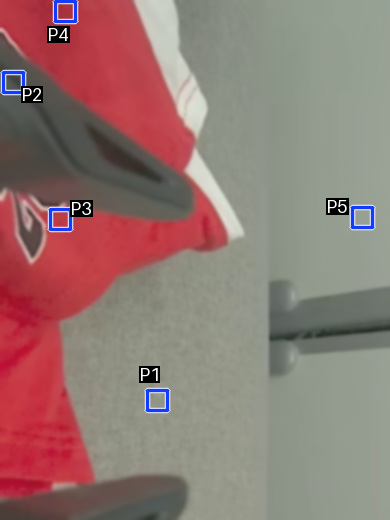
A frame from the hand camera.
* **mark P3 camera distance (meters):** 0.195
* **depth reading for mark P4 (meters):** 0.187
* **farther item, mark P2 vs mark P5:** mark P5
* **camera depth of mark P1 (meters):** 0.296
